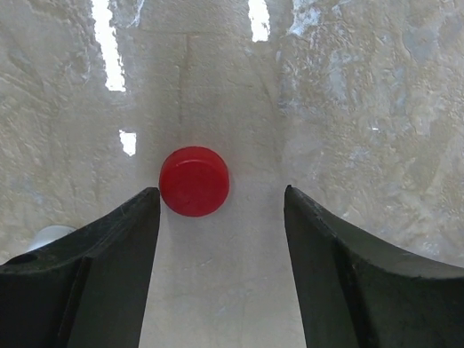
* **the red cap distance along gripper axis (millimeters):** 8
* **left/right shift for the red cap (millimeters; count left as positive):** 12
